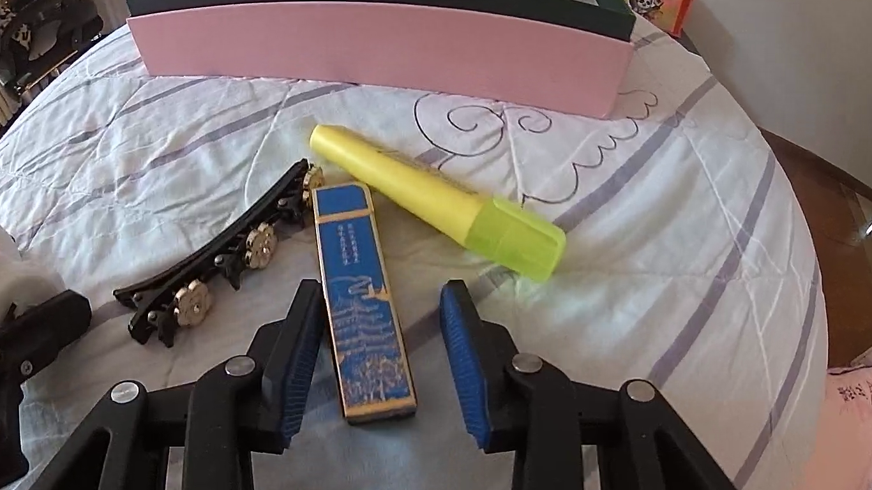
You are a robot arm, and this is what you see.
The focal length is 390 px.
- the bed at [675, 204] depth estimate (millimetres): 137
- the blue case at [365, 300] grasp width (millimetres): 19
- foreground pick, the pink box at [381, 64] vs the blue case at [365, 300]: blue case
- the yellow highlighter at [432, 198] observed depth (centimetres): 12.6
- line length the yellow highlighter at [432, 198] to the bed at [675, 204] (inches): 4.5
